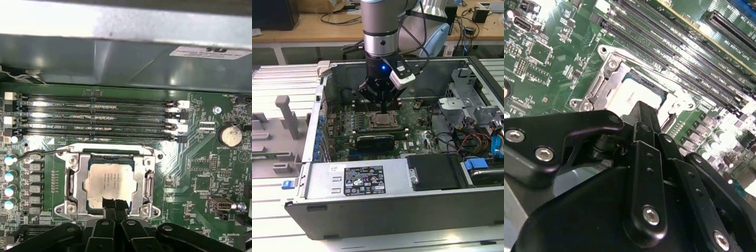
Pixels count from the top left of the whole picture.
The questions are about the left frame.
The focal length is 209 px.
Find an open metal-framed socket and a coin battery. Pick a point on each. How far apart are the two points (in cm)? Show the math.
Open metal-framed socket: pixel (72, 183), depth ≈ 19.3 cm
Coin battery: pixel (230, 135), depth ≈ 19.6 cm
Gap in the image plane ≈ 15.6 cm
Depth gap = 19.6 − 19.3 = 0.3 cm
Straight-line distance = √(gap in the image plane² + depth gap²) = √(15.6² + 0.3²) = 15.6 cm
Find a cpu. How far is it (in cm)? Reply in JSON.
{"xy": [110, 181], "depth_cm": 19.2}
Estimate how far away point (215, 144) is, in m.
0.202
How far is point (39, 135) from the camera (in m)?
0.193
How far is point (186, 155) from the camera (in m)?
0.202
